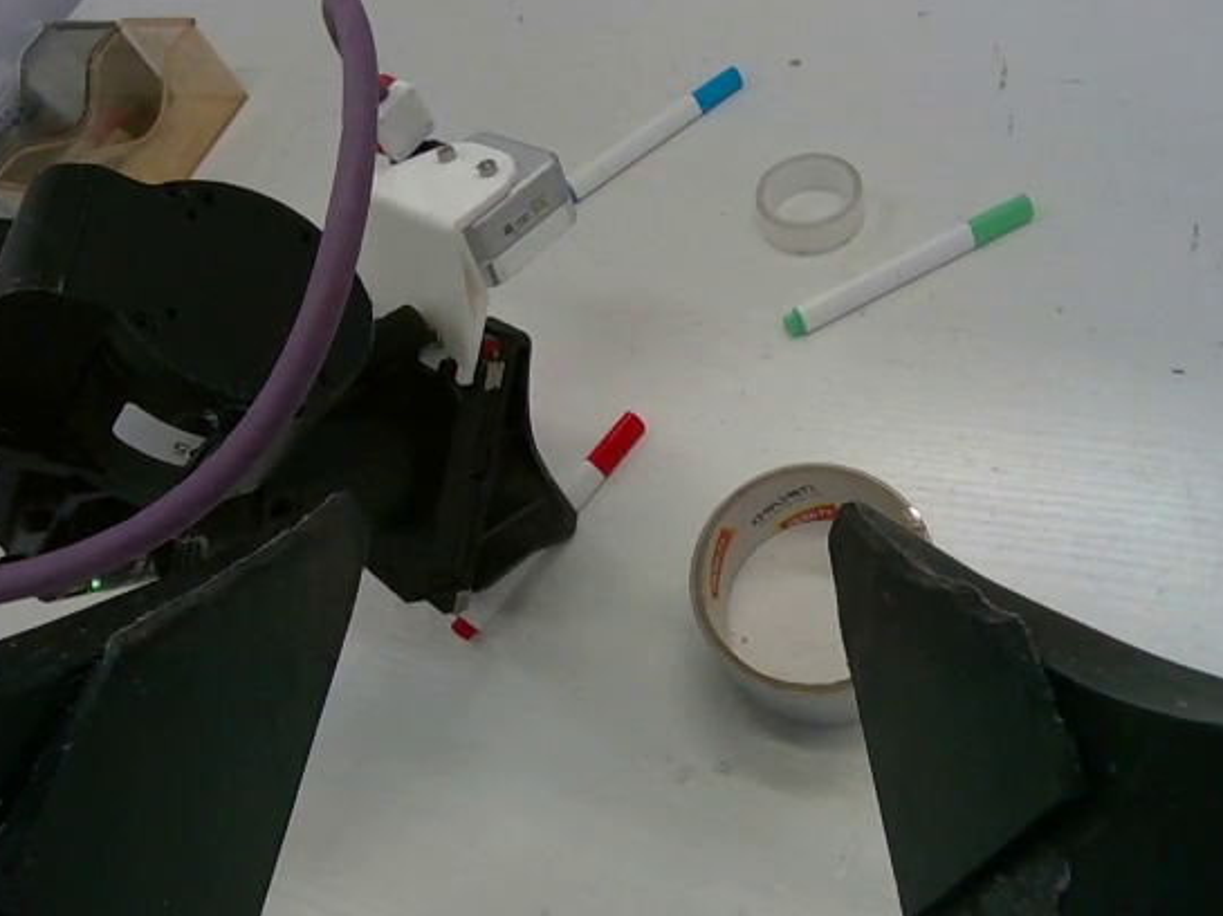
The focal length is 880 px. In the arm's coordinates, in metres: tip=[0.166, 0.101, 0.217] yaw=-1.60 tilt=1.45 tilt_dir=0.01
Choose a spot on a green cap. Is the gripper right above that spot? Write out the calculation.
Green cap: at (1004, 218)
Spot straight below the gripper: (784, 763)
Offset right in the image ≈ 0.120 m
Offset up in the image ≈ 0.227 m
Image right, in the arm's axes = (cos(yaw), sin(yaw)) = (cos(-1.60), sin(-1.60)) = (-0.029, -1.000)
Image up, in the arm's axes = (-sin(yaw), cos(yaw)) = (1.000, -0.029)
Move = offset right * image right + offset up * image up = 0.120 * (-0.029, -1.000) + 0.227 * (1.000, -0.029) = (0.224, -0.127) m
Target = tip + move = (0.166, 0.101) + (0.224, -0.127) = (0.390, -0.026) m
Distance to move = sqrt(0.224^2 + (-0.127)^2) = 0.257 m
Lined up (within 0.02 m)? 0.257 >= 0.02, so no
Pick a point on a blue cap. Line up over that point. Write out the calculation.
Blue cap: at (721, 88)
Spot straight below the gripper: (784, 763)
Offset right in the image ≈ -0.002 m
Offset up in the image ≈ 0.358 m
Image right, in the arm's axes = (cos(yaw), sin(yaw)) = (cos(-1.60), sin(-1.60)) = (-0.029, -1.000)
Image up, in the arm's axes = (-sin(yaw), cos(yaw)) = (1.000, -0.029)
Move = offset right * image right + offset up * image up = -0.002 * (-0.029, -1.000) + 0.358 * (1.000, -0.029) = (0.358, -0.008) m
Target = tip + move = (0.166, 0.101) + (0.358, -0.008) = (0.524, 0.093) m
Distance to move = sqrt(0.358^2 + (-0.008)^2) = 0.358 m
Lined up to begin with (within 0.02 m)? 0.358 >= 0.02, so no
